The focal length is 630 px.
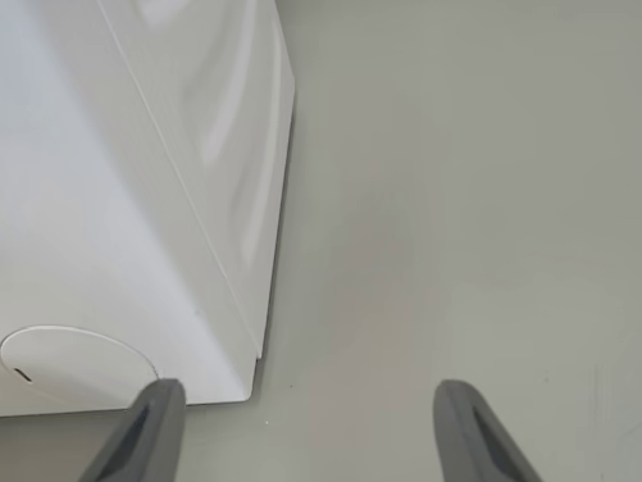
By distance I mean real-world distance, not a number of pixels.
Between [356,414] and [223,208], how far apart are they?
0.552 feet

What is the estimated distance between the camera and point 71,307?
35.5cm

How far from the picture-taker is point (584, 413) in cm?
40.0

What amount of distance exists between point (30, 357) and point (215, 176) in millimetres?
171

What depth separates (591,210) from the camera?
0.516m

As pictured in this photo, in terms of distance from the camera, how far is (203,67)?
0.397 m

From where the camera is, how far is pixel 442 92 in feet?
2.191

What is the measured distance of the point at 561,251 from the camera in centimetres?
49.3

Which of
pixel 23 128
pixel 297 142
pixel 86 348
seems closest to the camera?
pixel 23 128

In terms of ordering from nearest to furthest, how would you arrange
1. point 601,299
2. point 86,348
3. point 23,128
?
point 23,128
point 86,348
point 601,299

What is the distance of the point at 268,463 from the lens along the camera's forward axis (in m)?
0.417

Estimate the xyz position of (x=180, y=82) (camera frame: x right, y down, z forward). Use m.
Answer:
(-0.080, -0.089, 0.359)

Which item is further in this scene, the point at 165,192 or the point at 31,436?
the point at 31,436

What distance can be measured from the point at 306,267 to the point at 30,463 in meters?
0.269

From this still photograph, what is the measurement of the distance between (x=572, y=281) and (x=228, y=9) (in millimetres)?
321

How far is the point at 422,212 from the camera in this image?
1.823 feet

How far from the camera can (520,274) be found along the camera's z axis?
0.487 metres

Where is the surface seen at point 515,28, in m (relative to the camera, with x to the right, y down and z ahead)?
(0.211, -0.230, 0.717)

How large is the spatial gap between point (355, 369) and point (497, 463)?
0.379m

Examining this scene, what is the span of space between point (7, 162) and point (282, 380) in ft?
0.845

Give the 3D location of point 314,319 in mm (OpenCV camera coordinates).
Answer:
(-6, 63, 496)

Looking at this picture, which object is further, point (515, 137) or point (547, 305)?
point (515, 137)

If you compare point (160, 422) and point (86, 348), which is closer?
point (160, 422)
